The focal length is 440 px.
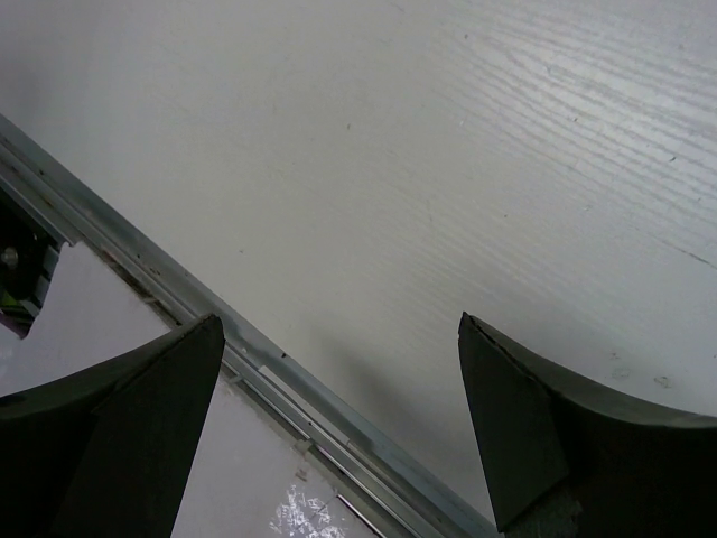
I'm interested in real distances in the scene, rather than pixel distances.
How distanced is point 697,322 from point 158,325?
1.024 feet

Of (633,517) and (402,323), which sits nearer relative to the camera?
(633,517)

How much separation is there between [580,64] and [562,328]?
0.116m

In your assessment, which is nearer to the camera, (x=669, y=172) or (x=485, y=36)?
(x=669, y=172)

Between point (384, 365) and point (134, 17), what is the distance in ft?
0.961

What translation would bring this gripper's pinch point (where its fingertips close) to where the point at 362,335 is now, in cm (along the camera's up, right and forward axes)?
(-1.7, 0.8, 9.4)

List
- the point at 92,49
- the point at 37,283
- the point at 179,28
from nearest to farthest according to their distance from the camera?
the point at 179,28, the point at 92,49, the point at 37,283

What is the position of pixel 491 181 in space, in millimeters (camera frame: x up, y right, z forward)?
(45, 63, 207)

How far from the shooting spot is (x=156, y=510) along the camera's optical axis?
0.101 m

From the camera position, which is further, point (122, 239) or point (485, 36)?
point (122, 239)

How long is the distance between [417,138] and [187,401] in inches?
6.46

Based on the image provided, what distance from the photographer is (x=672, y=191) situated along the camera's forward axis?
17.6 centimetres

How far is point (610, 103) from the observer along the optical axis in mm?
183

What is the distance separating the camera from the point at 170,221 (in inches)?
11.93

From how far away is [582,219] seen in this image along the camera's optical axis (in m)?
0.191

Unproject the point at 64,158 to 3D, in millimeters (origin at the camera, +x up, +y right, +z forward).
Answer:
(95, -239, 351)

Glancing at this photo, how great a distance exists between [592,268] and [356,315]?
0.119 m

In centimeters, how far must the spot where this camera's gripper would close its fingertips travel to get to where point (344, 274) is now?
9.8

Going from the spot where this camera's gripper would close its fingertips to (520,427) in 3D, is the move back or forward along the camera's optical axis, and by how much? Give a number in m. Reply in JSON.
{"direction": "back", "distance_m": 0.055}

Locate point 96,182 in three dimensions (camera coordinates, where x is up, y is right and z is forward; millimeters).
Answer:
(72, -202, 335)

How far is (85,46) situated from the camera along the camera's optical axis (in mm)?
329

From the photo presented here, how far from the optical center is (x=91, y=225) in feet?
1.191

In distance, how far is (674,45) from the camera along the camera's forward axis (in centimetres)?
17.2

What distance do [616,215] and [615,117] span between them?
0.041m

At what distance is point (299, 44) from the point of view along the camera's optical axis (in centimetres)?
24.7

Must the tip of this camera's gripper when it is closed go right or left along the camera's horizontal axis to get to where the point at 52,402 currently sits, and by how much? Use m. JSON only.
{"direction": "left", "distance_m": 0.045}

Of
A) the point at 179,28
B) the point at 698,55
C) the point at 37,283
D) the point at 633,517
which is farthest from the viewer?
the point at 37,283
